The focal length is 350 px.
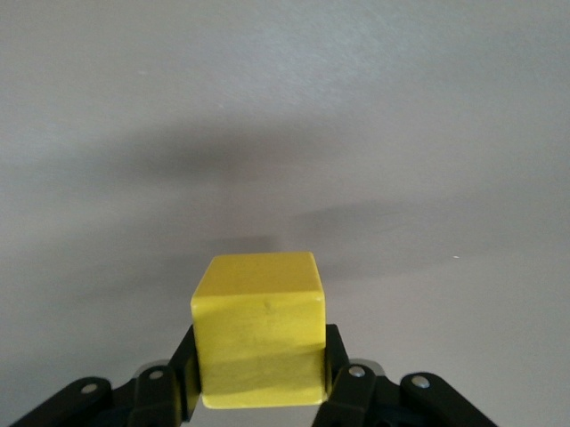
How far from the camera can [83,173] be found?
0.675 feet

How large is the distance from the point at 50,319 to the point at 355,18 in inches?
10.76

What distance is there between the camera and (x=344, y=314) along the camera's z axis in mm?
243

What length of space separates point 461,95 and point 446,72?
1.7 cm

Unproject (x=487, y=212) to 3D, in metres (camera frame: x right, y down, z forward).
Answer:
(0.131, -0.002, 0.224)

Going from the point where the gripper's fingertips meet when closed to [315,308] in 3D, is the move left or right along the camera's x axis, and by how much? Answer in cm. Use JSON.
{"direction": "right", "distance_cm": 2.1}

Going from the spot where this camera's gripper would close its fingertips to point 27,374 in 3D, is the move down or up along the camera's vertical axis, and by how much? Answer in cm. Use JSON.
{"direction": "down", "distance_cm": 5.5}

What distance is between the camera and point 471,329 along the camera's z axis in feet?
0.825

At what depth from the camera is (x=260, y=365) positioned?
12.7cm

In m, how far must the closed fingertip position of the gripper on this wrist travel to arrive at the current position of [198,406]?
0.143

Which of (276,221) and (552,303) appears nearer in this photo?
(276,221)

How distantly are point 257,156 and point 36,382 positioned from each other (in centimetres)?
23.2

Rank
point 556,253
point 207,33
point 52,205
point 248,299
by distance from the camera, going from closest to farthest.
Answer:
point 248,299 < point 207,33 < point 52,205 < point 556,253

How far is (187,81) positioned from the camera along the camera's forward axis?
0.193 metres

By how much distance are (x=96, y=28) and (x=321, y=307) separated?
0.609 feet

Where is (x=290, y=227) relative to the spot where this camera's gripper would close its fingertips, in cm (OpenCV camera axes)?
(1.3, -5.2, 5.8)

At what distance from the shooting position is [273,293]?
124mm

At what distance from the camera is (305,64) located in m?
0.193

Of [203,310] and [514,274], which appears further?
[514,274]

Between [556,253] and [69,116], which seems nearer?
[69,116]

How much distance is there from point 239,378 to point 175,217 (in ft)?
0.390

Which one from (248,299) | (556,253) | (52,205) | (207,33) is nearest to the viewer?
(248,299)

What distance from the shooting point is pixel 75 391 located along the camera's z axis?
10.3cm

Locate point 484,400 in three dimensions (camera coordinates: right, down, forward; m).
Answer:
(0.157, 0.149, 0.272)

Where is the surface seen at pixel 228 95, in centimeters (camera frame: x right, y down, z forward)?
(-3.4, -6.8, 19.6)

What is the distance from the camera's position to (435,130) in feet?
0.679

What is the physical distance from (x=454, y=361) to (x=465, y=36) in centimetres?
22.4
